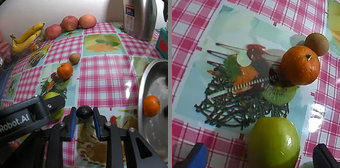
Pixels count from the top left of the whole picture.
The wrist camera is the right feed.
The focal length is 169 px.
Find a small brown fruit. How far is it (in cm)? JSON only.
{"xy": [317, 43], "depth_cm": 15.9}
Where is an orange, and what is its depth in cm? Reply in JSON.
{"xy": [300, 65], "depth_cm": 13.5}
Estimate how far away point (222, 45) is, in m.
0.143
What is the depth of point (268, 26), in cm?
16.3
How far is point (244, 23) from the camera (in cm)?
15.4
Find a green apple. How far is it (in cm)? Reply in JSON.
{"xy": [274, 149], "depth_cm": 10.6}
